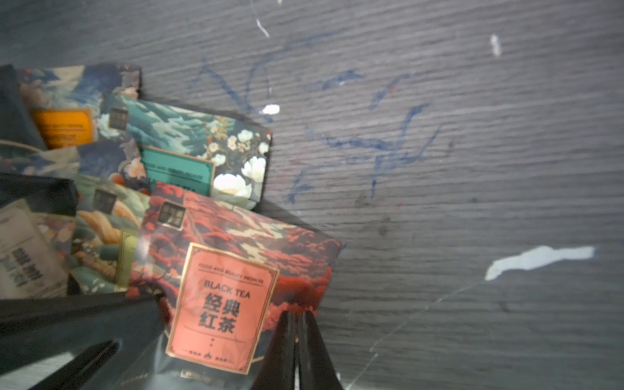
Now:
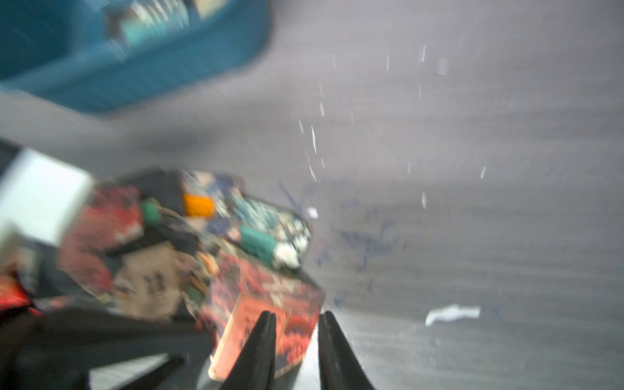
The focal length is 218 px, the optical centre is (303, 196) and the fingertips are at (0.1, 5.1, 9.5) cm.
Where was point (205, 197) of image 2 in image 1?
[77, 111]
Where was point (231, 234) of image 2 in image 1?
[128, 171]
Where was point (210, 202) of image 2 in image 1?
[86, 119]
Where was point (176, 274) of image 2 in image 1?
[52, 249]
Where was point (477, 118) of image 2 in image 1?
out of view
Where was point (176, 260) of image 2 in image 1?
[45, 228]
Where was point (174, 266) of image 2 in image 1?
[45, 239]
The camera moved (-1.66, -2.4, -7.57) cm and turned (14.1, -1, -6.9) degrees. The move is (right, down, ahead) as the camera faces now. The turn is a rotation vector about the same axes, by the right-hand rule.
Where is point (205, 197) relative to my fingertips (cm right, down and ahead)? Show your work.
In image 1: (77, 111)
Lens distortion: small
Corrected for the turn = (77, 111) rotated by (-14.1, 1, 6.9) degrees = (108, 146)
Shift in x = 108 − 205 = -97 px
Pixels from centre = 108 − 303 = -195 px
Depth = (focal length × move right − pixels from centre × move ahead) ÷ shift = (218 × (-1.66) − (-195) × (-7.57)) ÷ (-97) = (-361.88 − 1476.15) ÷ (-97) = -1838.03 ÷ (-97) = 18.9 cm
Right of the camera = (x − centre x) × depth ÷ focal length = (205 − 303) × 18.9 ÷ 218 = -8.5 cm
Down from the camera = (y − centre y) × depth ÷ focal length = (197 − 196) × 18.9 ÷ 218 = 0.1 cm
Offset = (right, down, depth) − fingertips = (-8.5, 0.1, 18.9) − (0.1, 5.1, 9.5) = (-8.6, -5.0, 9.4) cm
Between the fingers? no
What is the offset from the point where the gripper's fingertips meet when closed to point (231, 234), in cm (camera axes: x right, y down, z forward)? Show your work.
In image 1: (128, 171)
Lens distortion: small
Corrected for the turn = (128, 171) rotated by (-14.1, 1, 6.9) degrees = (137, 205)
Shift in x = 137 − 231 = -94 px
Pixels from centre = 137 − 303 = -166 px
Depth = (focal length × move right − pixels from centre × move ahead) ÷ shift = (218 × (-1.66) − (-166) × (-7.57)) ÷ (-94) = (-361.88 − 1256.62) ÷ (-94) = -1618.5 ÷ (-94) = 17.2 cm
Right of the camera ≈ -5.7 cm
Down from the camera ≈ 2.8 cm
Offset = (right, down, depth) − fingertips = (-5.7, 2.8, 17.2) − (0.1, 5.1, 9.5) = (-5.8, -2.3, 7.7) cm
Between the fingers? no
